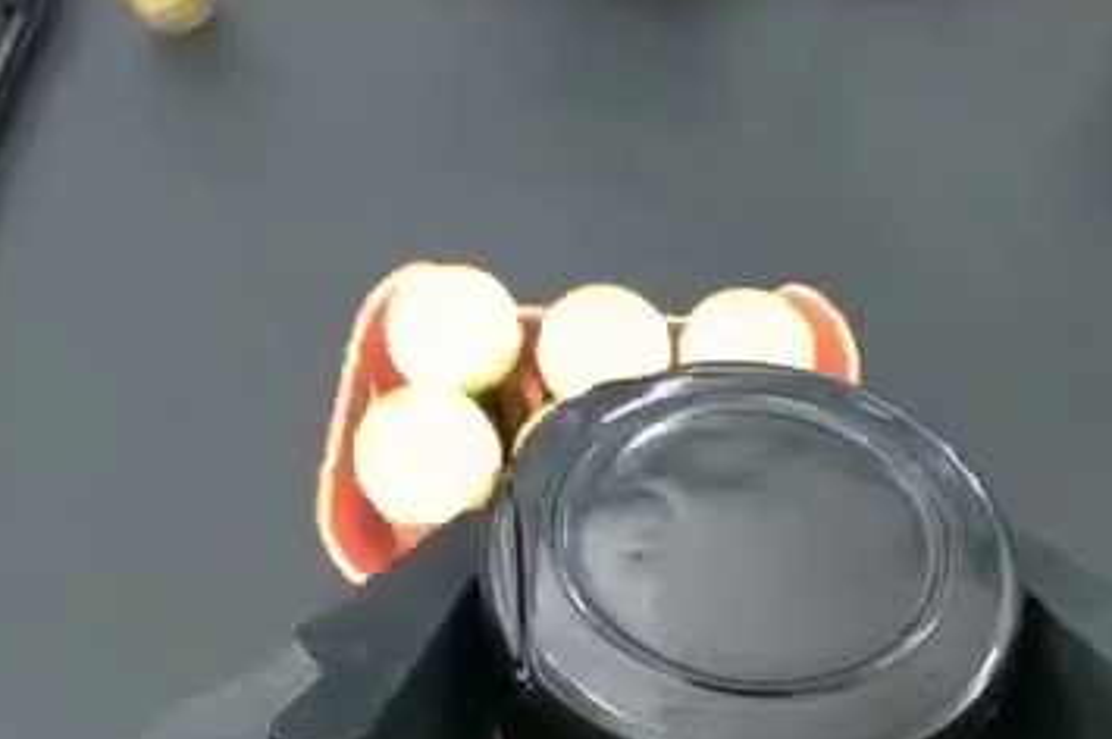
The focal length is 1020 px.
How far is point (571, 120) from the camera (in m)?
0.569
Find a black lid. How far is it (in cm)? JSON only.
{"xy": [753, 593], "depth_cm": 8.2}
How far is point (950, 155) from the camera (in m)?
0.558
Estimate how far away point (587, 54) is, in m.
0.590
